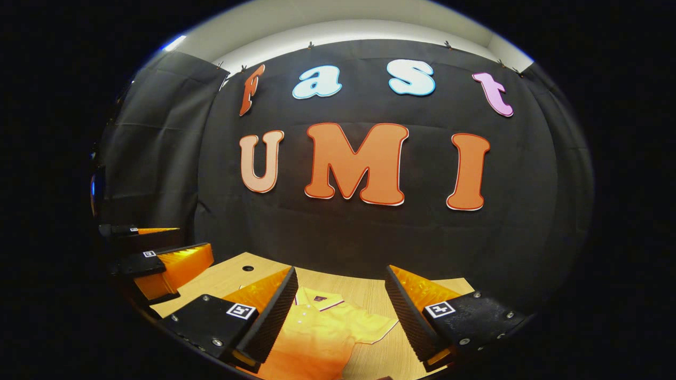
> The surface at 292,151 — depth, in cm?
61.2
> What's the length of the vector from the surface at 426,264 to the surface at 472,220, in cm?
26.2
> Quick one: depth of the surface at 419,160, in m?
0.496
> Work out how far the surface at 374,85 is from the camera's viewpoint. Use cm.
50.3
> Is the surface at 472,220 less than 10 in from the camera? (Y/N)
N.
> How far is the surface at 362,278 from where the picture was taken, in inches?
23.4
